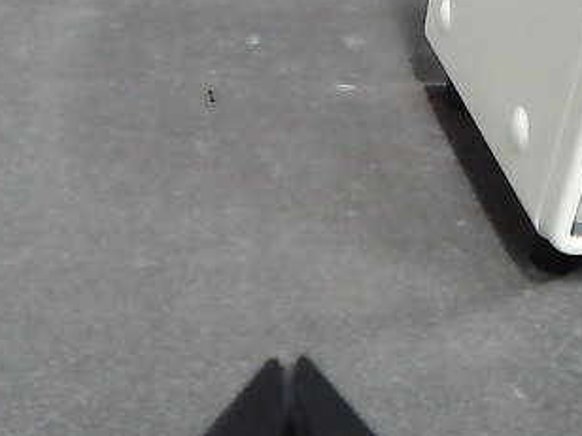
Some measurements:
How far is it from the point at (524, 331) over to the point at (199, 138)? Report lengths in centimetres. Around 19.1 centimeters.
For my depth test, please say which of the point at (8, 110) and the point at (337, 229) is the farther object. The point at (8, 110).
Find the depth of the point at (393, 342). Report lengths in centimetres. Around 31.9 centimeters.
